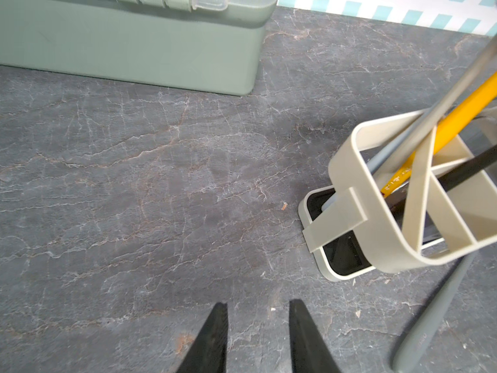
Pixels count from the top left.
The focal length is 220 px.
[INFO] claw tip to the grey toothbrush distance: 17.4 cm
